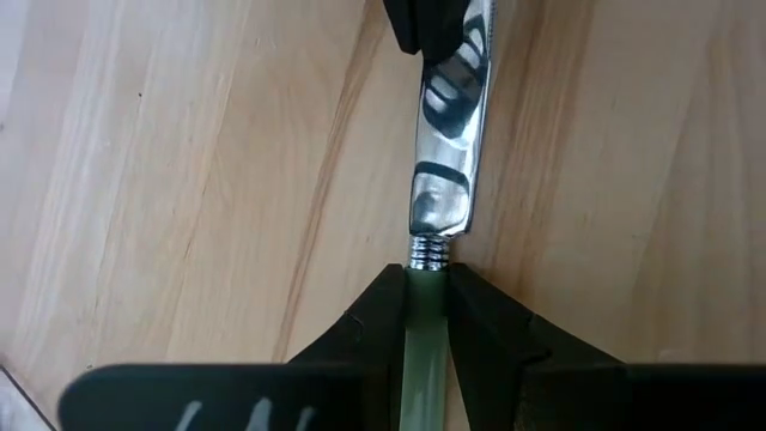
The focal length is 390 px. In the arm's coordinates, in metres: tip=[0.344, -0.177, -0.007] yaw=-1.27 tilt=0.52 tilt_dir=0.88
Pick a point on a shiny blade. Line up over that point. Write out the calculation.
Shiny blade: at (449, 156)
Where the gripper would land: (422, 286)
Gap right in the picture: about 0.009 m
Gap up in the picture: about 0.034 m
Picture right, in the arm's axes = (cos(yaw), sin(yaw)) = (cos(-1.27), sin(-1.27)) = (0.296, -0.955)
Picture up, in the arm's axes = (-sin(yaw), cos(yaw)) = (0.955, 0.296)
Move = gap right * picture right + gap up * picture up = 0.009 * (0.296, -0.955) + 0.034 * (0.955, 0.296) = (0.035, 0.001) m
Target = tip + move = (0.344, -0.177) + (0.035, 0.001) = (0.379, -0.176) m
Distance to move = sqrt(0.035^2 + 0.001^2) = 0.035 m
Lined up to begin with (within 0.02 m)? 0.035 >= 0.02, so no
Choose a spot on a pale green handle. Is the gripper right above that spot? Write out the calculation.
Pale green handle: at (426, 329)
Where the gripper would land: (422, 286)
Gap right in the picture: about 0.003 m
Gap up in the picture: about -0.009 m
Picture right, in the arm's axes = (cos(yaw), sin(yaw)) = (cos(-1.27), sin(-1.27)) = (0.296, -0.955)
Picture up, in the arm's axes = (-sin(yaw), cos(yaw)) = (0.955, 0.296)
Move = gap right * picture right + gap up * picture up = 0.003 * (0.296, -0.955) + (-0.009) * (0.955, 0.296) = (-0.008, -0.006) m
Target = tip + move = (0.344, -0.177) + (-0.008, -0.006) = (0.336, -0.183) m
Distance to move = sqrt((-0.008)^2 + (-0.006)^2) = 0.010 m
Lined up (within 0.02 m)? 0.010 < 0.02, so yes
